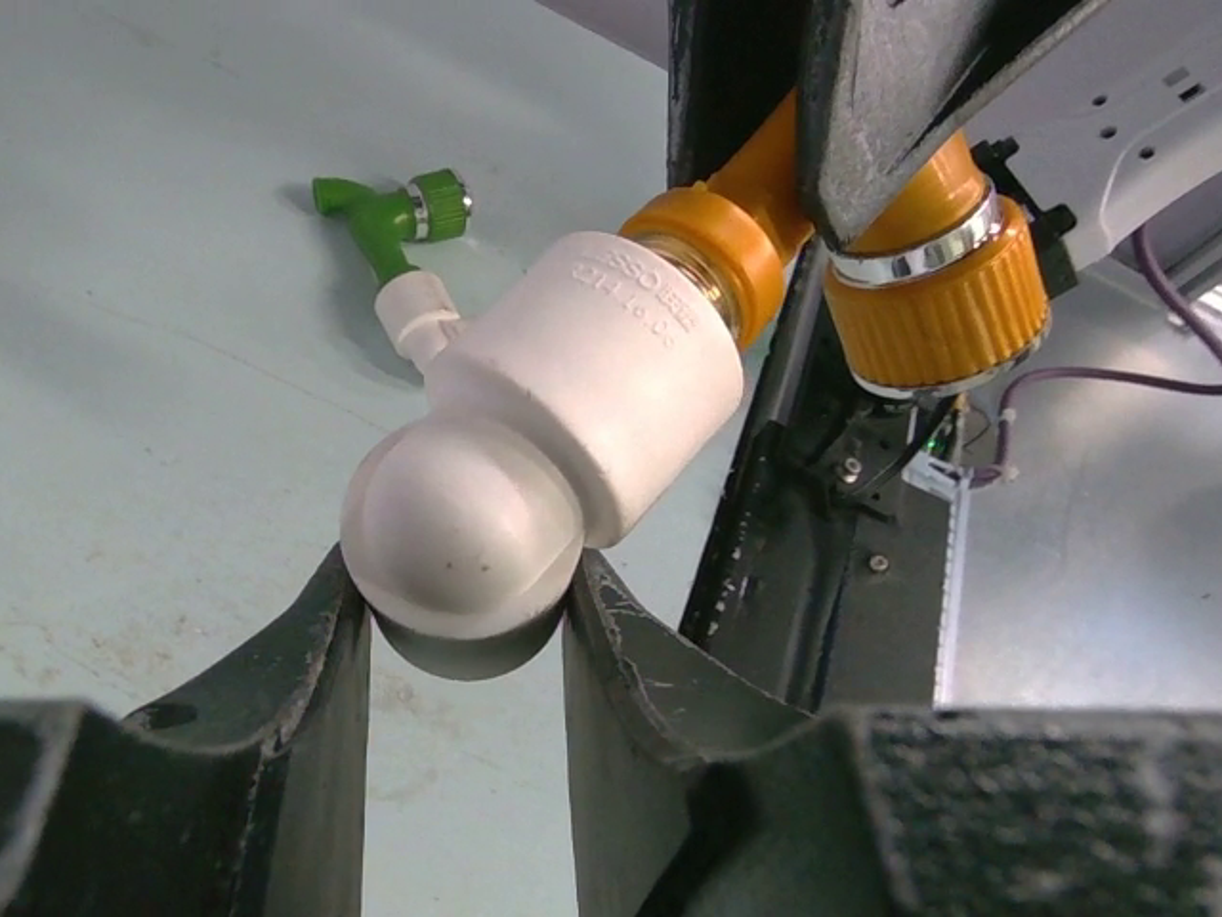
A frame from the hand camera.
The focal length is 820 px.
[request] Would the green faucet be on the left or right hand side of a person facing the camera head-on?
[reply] right
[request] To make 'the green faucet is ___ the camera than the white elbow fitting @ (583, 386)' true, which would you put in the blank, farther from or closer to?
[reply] farther from
